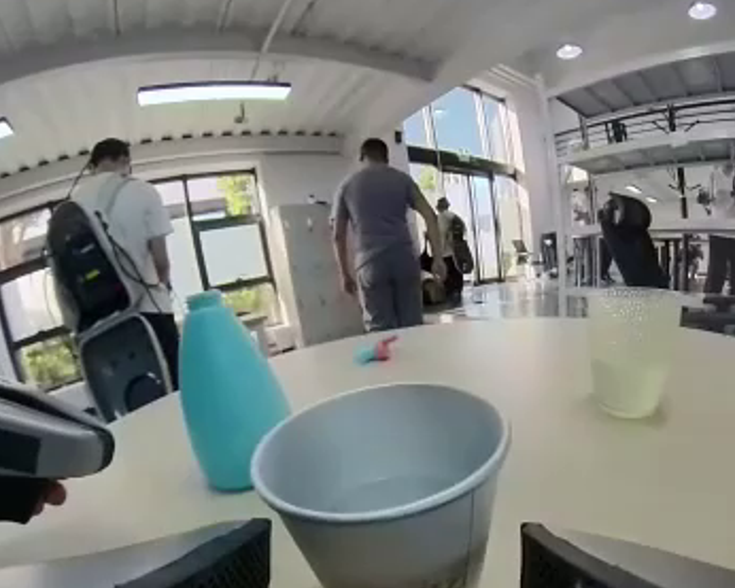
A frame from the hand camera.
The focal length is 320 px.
pixel of the translucent yellow-green cup	column 629, row 351
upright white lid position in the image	no upright white lid in view
